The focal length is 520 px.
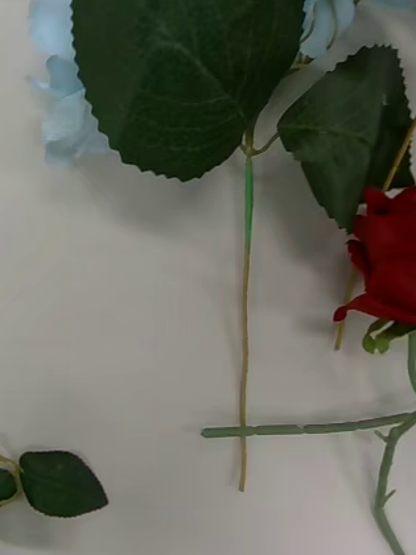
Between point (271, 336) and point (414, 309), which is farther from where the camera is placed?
point (271, 336)

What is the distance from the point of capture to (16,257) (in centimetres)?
25.8

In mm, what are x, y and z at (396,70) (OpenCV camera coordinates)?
(90, -99, 240)

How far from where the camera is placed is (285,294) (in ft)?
0.95

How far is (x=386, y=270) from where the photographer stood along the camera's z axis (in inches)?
8.79

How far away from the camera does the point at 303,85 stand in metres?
0.26

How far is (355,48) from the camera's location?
261 millimetres

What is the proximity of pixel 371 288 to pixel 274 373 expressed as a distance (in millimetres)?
96

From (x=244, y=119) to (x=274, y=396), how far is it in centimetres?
16.8

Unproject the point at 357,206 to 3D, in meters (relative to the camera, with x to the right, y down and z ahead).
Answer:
(0.067, -0.032, 0.231)

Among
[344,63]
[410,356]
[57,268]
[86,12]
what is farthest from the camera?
[410,356]

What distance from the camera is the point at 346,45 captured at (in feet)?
0.85

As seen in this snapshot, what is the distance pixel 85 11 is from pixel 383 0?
0.15m

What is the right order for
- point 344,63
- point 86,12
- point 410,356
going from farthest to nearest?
point 410,356 → point 344,63 → point 86,12

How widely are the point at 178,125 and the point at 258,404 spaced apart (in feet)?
0.58

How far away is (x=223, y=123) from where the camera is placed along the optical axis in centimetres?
19.9

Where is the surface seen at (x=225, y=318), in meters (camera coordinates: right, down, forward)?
(0.010, 0.022, 0.287)

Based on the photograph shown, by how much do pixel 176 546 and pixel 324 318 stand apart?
166 millimetres

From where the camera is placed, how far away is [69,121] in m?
0.21

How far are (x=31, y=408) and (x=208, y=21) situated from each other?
0.21m

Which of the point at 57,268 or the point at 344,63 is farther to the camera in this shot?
the point at 57,268

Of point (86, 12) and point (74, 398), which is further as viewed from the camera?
point (74, 398)

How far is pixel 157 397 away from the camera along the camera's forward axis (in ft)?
0.96
